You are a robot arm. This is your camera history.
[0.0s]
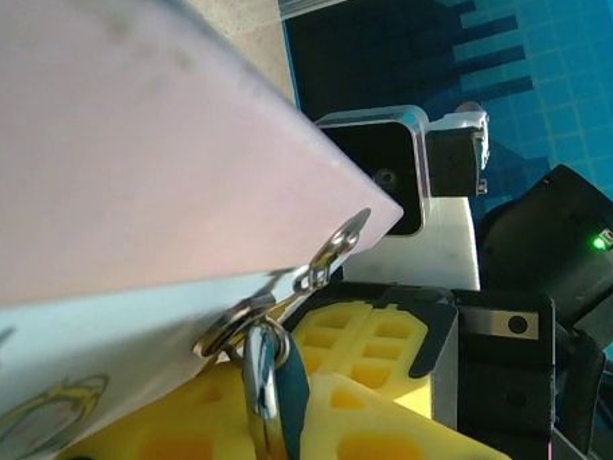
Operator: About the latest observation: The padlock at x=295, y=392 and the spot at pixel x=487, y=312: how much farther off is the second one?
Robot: 4.0 in
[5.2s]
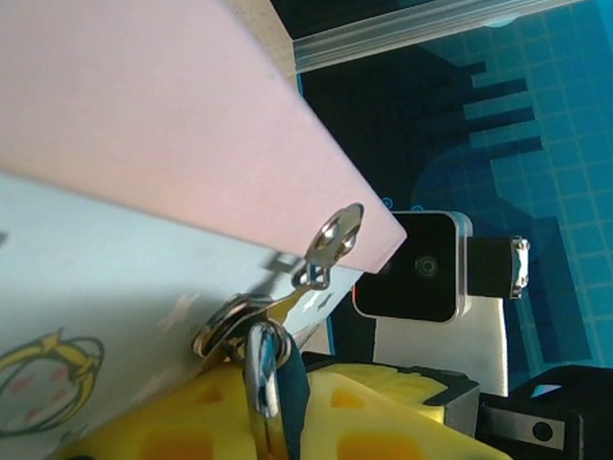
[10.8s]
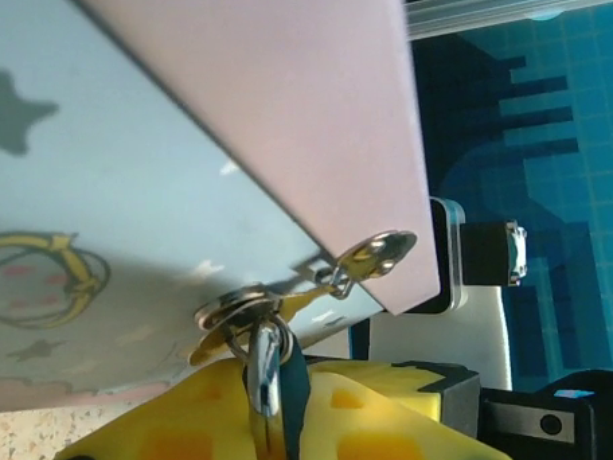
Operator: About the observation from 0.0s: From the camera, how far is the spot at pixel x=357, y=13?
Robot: 29.5 in
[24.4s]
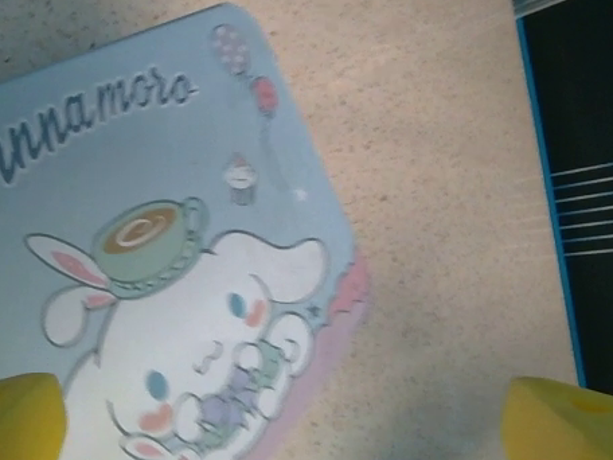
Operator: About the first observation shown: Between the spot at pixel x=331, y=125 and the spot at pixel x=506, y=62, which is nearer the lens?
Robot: the spot at pixel x=331, y=125
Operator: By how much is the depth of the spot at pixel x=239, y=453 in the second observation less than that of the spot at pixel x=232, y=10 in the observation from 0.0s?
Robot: 16.8 in
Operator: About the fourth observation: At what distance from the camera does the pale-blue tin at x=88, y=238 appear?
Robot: 4.9 in
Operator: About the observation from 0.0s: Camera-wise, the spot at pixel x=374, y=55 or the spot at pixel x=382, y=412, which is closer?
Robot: the spot at pixel x=382, y=412
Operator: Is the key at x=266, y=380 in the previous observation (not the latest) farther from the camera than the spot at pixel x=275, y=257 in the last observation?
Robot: no
